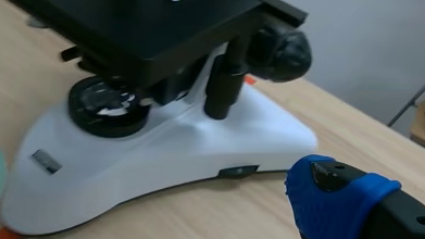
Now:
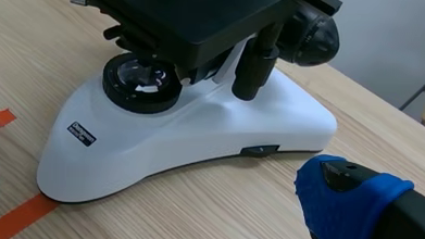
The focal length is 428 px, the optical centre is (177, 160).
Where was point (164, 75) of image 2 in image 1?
[132, 97]
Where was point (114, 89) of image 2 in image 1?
[78, 114]
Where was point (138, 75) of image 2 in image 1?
[105, 98]
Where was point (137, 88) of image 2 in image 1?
[102, 112]
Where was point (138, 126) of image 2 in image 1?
[105, 151]
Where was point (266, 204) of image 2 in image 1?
[247, 228]
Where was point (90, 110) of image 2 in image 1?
[55, 136]
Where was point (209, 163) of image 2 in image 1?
[186, 187]
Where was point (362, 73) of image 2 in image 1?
[349, 90]
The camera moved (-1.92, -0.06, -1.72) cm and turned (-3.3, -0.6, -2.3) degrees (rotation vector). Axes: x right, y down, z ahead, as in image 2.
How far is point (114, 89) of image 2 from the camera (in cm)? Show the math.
In image 1: (78, 114)
Lens distortion: small
With the camera's turn undone = (78, 114) rotated by (3.3, 0.6, 2.3) degrees = (84, 85)
Shift in x = 84 − 114 = -30 px
Pixels from centre = 84 − 177 = -93 px
Depth = (focal length × move right − pixels from centre × move ahead) / shift = (428 × (-1.92) − (-93) × (-1.72)) / (-30) = (-821.76 − 159.96) / (-30) = -981.72 / (-30) = 32.7 cm
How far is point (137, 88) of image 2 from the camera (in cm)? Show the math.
In image 1: (102, 112)
Lens distortion: small
With the camera's turn undone = (102, 112) rotated by (3.3, 0.6, 2.3) degrees = (108, 84)
Shift in x = 108 − 137 = -29 px
Pixels from centre = 108 − 177 = -69 px
Depth = (focal length × move right − pixels from centre × move ahead) / shift = (428 × (-1.92) − (-69) × (-1.72)) / (-29) = (-821.76 − 118.68) / (-29) = -940.44 / (-29) = 32.4 cm
